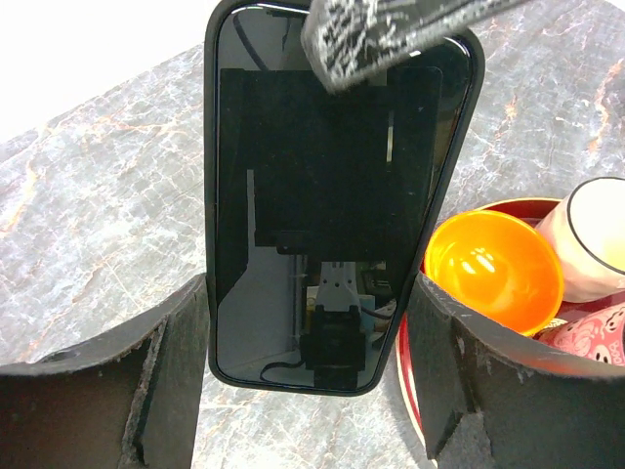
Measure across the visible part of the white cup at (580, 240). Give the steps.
Actual span ≈ 10.3 cm
Edges: (580, 185), (580, 302)
Apparent span = 302 − 185 = 117 px
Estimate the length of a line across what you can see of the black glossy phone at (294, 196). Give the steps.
Actual span ≈ 7.3 cm
Edges: (205, 187), (439, 211)
Apparent span = √((439 − 205)² + (211 − 187)²) = 235 px
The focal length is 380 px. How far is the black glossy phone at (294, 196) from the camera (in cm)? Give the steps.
Distance = focal length × actual span ÷ apparent span = 380 × 7.3 ÷ 235 = 11.8 cm
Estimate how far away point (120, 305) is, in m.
0.362
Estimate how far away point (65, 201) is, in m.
0.409
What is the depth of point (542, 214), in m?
0.387
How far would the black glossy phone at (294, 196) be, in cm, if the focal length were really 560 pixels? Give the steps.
Distance = focal length × actual span ÷ apparent span = 560 × 7.3 ÷ 235 = 17.4 cm
